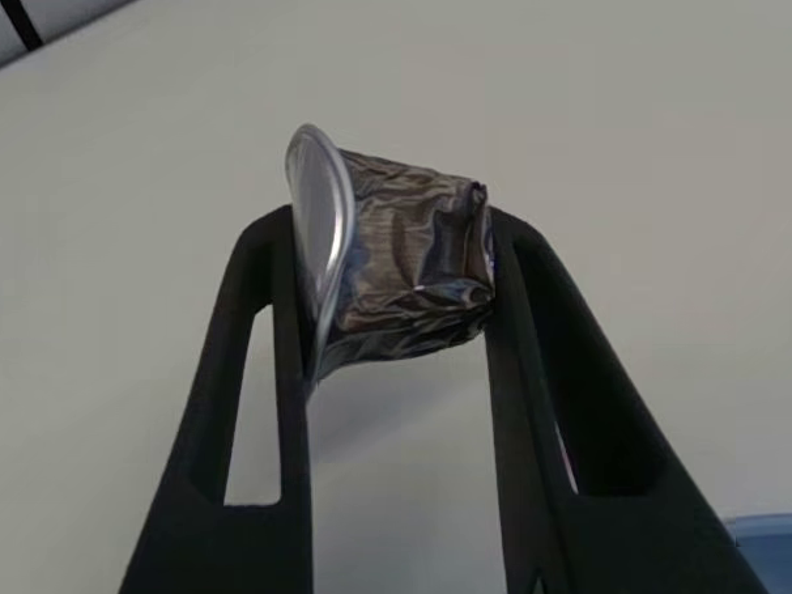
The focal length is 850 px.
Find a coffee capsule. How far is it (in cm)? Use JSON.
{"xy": [403, 267], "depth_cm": 10.7}
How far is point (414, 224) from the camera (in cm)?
10.9
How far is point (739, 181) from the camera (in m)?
0.188
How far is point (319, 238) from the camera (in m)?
0.108
